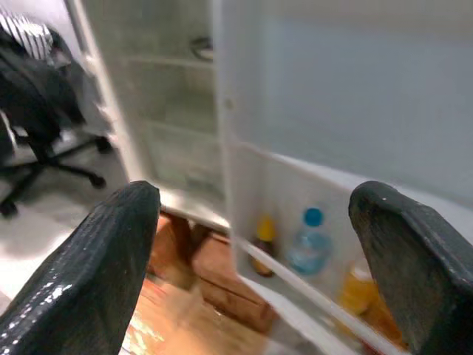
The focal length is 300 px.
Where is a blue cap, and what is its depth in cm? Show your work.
Location: (314, 216)
Endpoints: (304, 217), (322, 217)
Size in the image = 322 - 304 = 18 px
Real size: about 2.9 cm
Distance from the camera = focal length * real size / size in the image = 300 * 2.9 / 18 = 48.3 cm
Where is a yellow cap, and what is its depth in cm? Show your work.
Location: (267, 232)
Endpoints: (266, 215), (266, 241)
Size in the image = 241 - 215 = 26 px
Real size: about 4.8 cm
Distance from the camera = focal length * real size / size in the image = 300 * 4.8 / 26 = 55.4 cm
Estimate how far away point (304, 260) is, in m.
0.50
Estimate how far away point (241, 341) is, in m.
0.82
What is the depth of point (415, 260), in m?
0.07
